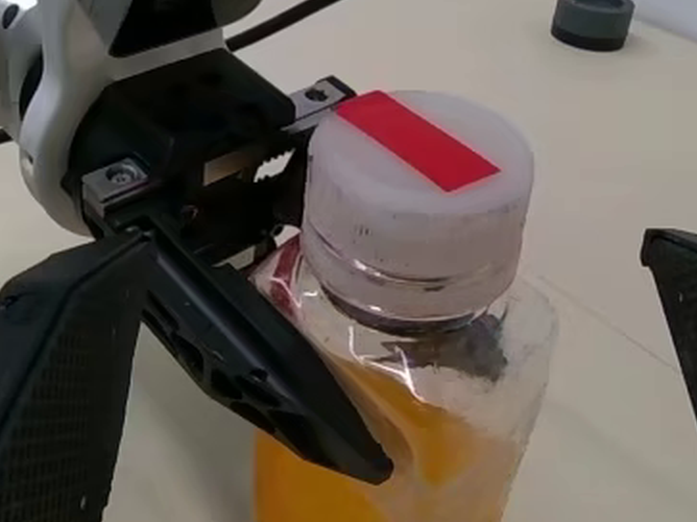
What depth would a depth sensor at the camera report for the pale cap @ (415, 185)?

roughly 12.5 cm

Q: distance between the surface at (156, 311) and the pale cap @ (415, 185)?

roughly 6.7 cm

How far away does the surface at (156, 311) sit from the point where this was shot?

roughly 16.1 cm

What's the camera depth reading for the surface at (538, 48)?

roughly 60.7 cm

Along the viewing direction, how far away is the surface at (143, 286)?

roughly 9.7 cm

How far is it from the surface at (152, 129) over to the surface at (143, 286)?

roughly 8.4 cm

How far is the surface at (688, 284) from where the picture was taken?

roughly 9.6 cm

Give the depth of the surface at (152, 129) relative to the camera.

roughly 17.2 cm

